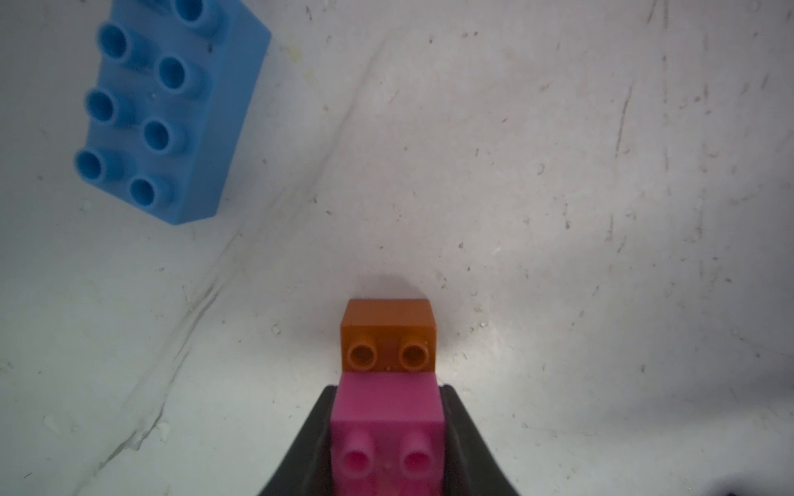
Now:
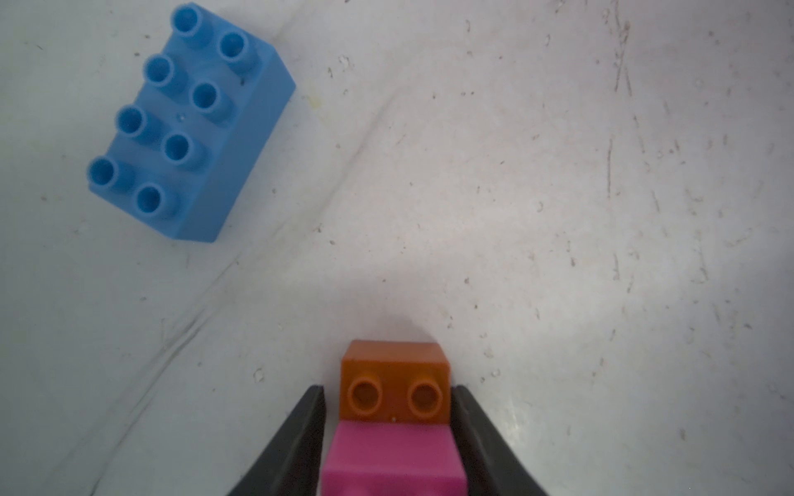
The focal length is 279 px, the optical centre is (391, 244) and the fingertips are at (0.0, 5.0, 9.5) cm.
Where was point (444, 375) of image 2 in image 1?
[432, 336]
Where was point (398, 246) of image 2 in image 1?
[394, 214]
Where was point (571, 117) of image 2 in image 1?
[589, 60]
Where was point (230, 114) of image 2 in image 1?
[205, 88]
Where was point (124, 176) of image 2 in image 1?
[112, 167]
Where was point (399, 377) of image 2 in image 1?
[392, 336]
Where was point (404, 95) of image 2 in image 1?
[396, 39]
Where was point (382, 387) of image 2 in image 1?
[377, 347]
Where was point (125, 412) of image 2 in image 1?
[170, 359]
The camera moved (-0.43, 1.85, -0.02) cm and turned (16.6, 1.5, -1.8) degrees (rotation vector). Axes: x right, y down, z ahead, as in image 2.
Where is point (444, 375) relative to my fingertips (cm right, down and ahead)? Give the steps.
Same point in image 1: (432, 336)
Lens distortion: small
Without the rotation = (432, 336) rotated by (-16.6, -1.5, 1.8) degrees = (426, 439)
Shift in y = 439 − 375 = 64 px
Pixels from centre = 439 − 244 = 195 px
Depth = (focal length × move down − pixels from centre × move ahead) / shift = (279 × 1.85 − 195 × (-0.02)) / 64 = (516.15 − (-3.9)) / 64 = 520.05 / 64 = 8.1 cm
Right of the camera ≈ 1.5 cm
Down from the camera ≈ 3.6 cm
From the fingertips = (right, down, depth) − fingertips = (1.5, 3.6, 8.1) − (0.0, 5.0, 9.5) = (1.5, -1.4, -1.4) cm
Is that point where the fingertips would close? no
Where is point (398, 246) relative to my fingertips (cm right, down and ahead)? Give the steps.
Same point in image 1: (394, 214)
Lens distortion: small
Without the rotation = (394, 214) rotated by (-16.6, -1.5, 1.8) degrees = (386, 296)
Shift in y = 296 − 246 = 50 px
Pixels from centre = 296 − 244 = 52 px
Depth = (focal length × move down − pixels from centre × move ahead) / shift = (279 × 1.85 − 52 × (-0.02)) / 50 = (516.15 − (-1.04)) / 50 = 517.19 / 50 = 10.3 cm
Right of the camera = (x − centre x) × depth / focal length = (398 − 391) × 10.3 / 279 = 0.3 cm
Down from the camera = (y − centre y) × depth / focal length = (246 − 244) × 10.3 / 279 = 0.1 cm
From the fingertips = (right, down, depth) − fingertips = (0.3, 0.1, 10.3) − (0.0, 5.0, 9.5) = (0.3, -4.9, 0.8) cm
Is that point where the fingertips would close? no
